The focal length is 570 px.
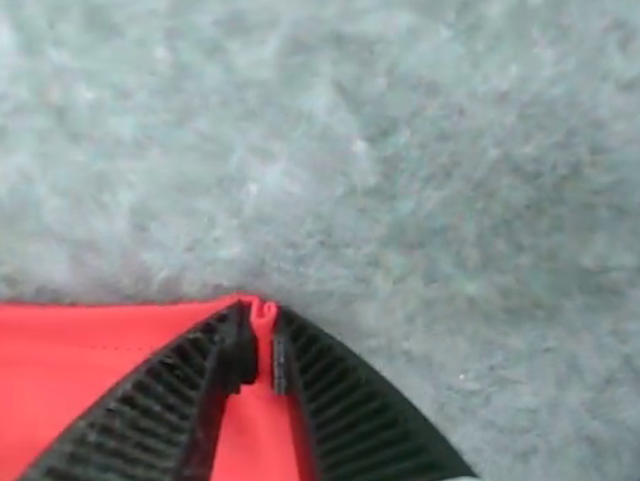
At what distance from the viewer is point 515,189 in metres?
0.106

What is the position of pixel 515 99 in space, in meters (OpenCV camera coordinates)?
(0.033, -0.024, 0.099)

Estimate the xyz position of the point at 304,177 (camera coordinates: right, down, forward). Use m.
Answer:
(-0.003, -0.012, 0.106)

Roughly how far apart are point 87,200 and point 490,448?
10.7 cm

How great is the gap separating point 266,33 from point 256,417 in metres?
0.084

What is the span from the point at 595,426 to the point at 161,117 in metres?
0.117

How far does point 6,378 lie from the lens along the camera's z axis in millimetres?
127

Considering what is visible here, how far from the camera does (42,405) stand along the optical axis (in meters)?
0.130

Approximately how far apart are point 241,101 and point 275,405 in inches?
2.70

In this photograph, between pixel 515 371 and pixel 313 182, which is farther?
pixel 515 371

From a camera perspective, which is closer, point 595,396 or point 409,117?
point 409,117

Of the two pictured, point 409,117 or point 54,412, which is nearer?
point 409,117

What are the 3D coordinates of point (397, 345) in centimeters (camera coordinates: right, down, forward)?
(1.7, 2.3, 12.4)

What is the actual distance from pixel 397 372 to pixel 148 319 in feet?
0.182

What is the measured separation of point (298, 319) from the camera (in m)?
0.117

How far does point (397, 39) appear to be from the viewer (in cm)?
9.5

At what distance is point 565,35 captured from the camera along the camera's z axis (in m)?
0.094

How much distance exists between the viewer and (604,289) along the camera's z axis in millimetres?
116

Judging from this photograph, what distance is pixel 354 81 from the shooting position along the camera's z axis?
98 millimetres

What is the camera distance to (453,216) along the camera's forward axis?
0.109 m

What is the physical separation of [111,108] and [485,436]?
10.9 centimetres
